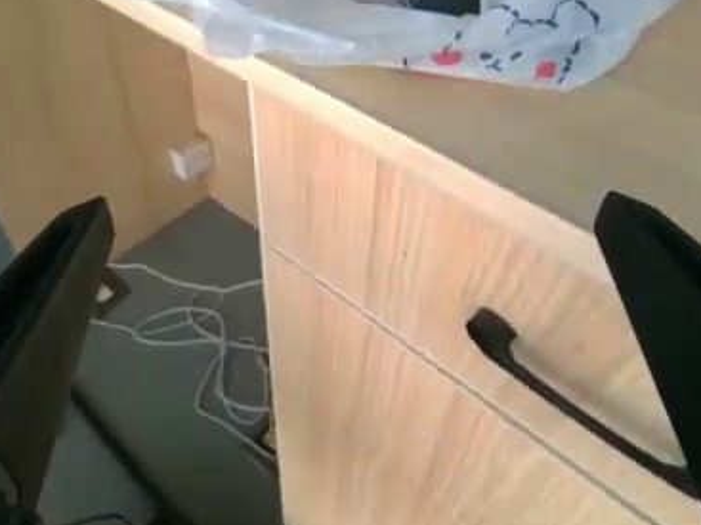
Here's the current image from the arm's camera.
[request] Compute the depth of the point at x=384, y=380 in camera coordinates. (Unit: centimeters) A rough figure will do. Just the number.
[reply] 45
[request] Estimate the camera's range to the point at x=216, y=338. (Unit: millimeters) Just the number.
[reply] 1311
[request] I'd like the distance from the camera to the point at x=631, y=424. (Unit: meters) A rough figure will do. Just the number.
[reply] 0.30
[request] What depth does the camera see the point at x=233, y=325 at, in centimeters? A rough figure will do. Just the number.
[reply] 131
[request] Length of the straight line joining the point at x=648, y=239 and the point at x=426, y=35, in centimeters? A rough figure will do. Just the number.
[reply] 17
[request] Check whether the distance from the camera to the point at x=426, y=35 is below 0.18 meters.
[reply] No
